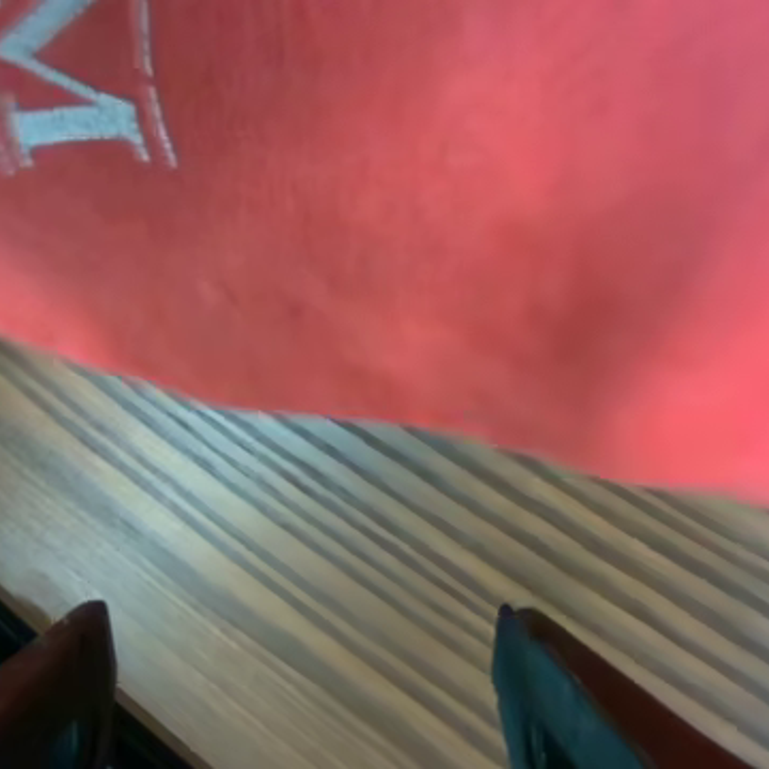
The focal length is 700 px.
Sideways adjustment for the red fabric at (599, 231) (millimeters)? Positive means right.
+44
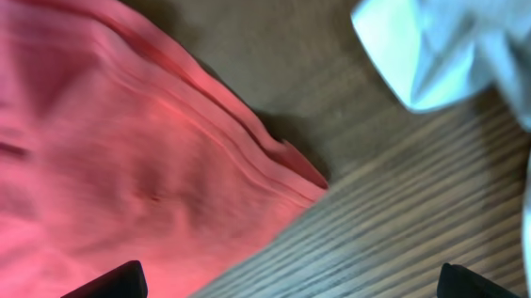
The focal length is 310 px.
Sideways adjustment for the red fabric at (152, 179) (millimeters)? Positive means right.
-82
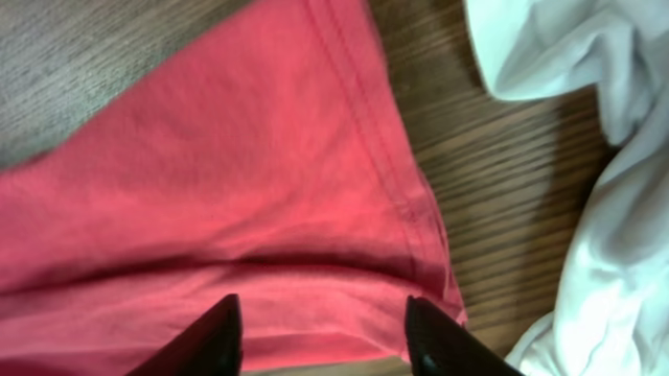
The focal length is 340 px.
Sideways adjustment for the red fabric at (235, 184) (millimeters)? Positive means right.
-43
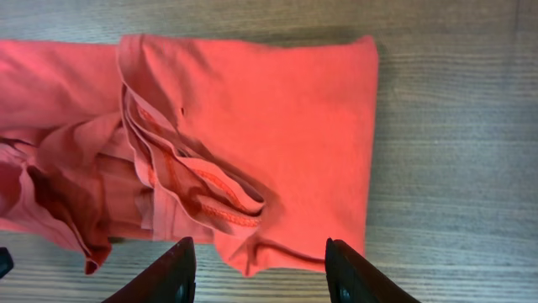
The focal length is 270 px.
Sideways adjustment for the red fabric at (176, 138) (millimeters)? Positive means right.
-60
